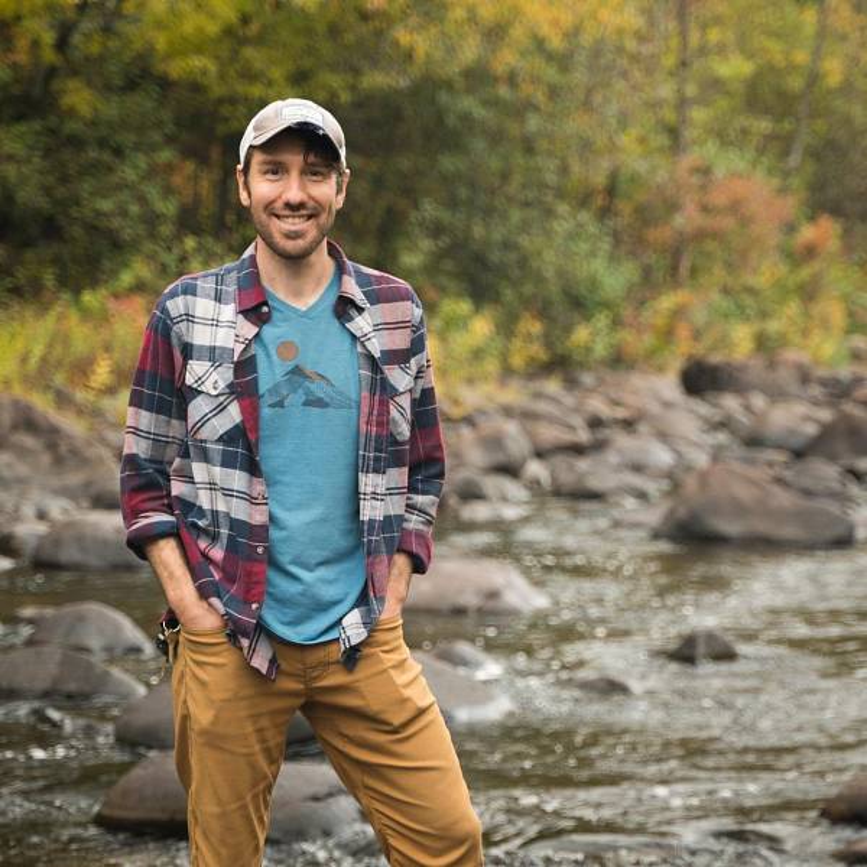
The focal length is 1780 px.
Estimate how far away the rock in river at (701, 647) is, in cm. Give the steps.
Edge pixels: (664, 655), (735, 647)
True size ≈ 33.5 cm
Apparent size = √((735 − 664)² + (655 − 647)²) = 71 px
Depth = focal length × true size / apparent size = 1780 × 33.5 / 71 = 839.9 cm
